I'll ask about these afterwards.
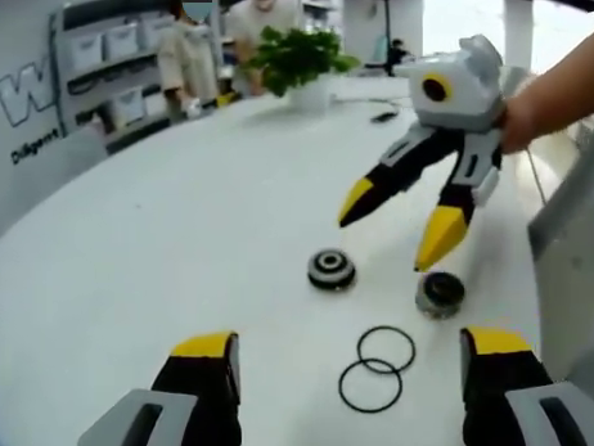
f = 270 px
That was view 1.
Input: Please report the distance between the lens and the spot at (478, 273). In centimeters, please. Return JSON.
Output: {"answer_cm": 21.9}
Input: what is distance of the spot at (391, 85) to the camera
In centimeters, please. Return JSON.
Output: {"answer_cm": 131.2}
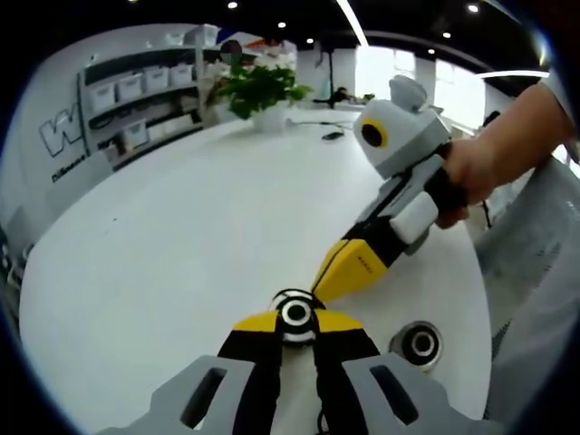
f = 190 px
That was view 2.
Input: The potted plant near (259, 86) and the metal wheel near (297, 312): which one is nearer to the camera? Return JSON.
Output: {"answer": "metal wheel"}
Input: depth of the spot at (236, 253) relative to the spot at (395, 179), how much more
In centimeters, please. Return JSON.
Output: {"answer_cm": 3.9}
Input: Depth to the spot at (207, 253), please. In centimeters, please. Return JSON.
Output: {"answer_cm": 19.5}
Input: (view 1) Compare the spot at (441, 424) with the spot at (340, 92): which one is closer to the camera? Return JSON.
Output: {"answer": "spot at (441, 424)"}
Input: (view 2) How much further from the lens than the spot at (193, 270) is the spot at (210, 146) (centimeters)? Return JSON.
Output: {"answer_cm": 42.3}
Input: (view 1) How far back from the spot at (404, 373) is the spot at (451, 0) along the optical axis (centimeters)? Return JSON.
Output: {"answer_cm": 292.7}
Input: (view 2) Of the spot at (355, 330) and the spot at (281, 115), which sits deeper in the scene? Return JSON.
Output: {"answer": "spot at (281, 115)"}
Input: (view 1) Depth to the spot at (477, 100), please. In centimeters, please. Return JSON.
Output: {"answer_cm": 15.7}
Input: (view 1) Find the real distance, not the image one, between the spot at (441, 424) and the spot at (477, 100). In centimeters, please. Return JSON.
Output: {"answer_cm": 23.4}
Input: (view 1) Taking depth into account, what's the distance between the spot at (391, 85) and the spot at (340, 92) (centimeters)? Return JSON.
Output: {"answer_cm": 41.7}
